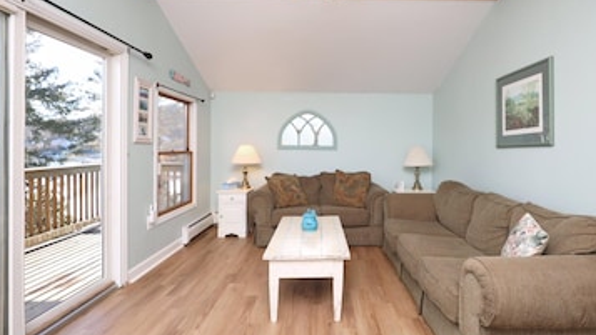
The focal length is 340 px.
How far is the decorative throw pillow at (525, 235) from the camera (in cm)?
183.9
